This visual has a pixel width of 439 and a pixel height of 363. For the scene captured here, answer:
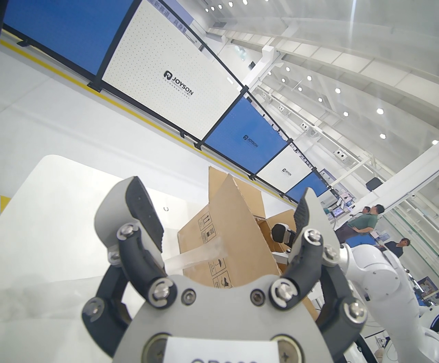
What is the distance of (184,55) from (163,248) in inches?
85.27

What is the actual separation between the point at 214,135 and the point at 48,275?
258.1 cm

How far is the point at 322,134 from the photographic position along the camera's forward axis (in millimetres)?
8237

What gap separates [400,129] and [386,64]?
281.0cm

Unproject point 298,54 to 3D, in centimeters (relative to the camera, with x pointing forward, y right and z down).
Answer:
(796.1, 380.6, -647.2)

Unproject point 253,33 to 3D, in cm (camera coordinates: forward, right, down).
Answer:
(808.6, 155.1, -765.5)

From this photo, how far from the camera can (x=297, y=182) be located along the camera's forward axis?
4.24 meters

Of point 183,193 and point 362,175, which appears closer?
point 183,193

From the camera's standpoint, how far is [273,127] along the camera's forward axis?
9.421 feet

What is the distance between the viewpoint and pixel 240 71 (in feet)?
26.28

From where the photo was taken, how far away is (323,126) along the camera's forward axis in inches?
343.54

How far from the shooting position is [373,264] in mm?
343

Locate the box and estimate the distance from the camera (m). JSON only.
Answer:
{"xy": [232, 234], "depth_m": 0.339}

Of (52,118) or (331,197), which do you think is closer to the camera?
(52,118)

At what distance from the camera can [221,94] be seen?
225.3cm

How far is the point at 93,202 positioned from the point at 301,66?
10946 mm

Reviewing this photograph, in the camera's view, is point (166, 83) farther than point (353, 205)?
No

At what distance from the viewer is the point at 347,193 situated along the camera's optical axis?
23.589 ft
